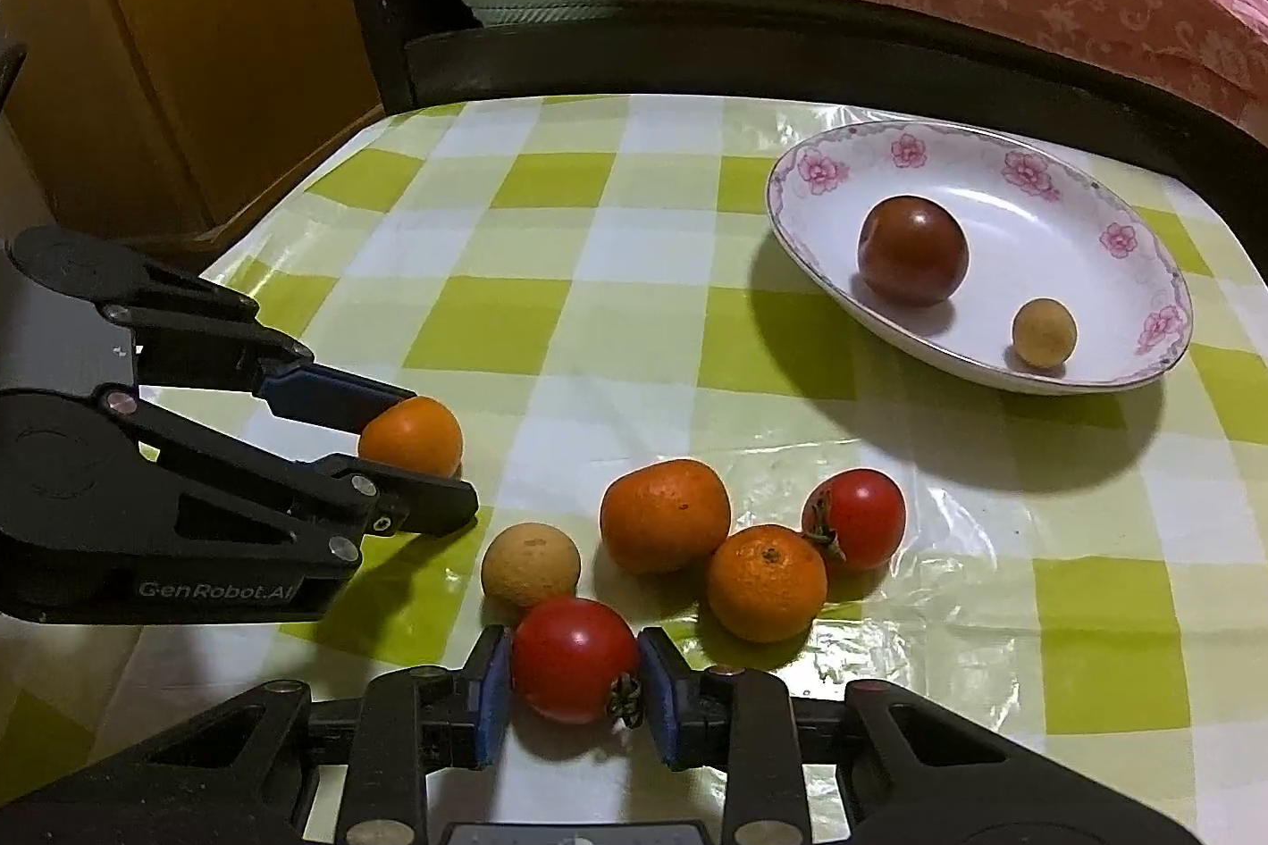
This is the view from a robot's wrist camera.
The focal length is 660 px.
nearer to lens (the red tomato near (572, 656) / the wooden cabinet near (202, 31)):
red tomato
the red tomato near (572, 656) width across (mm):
25
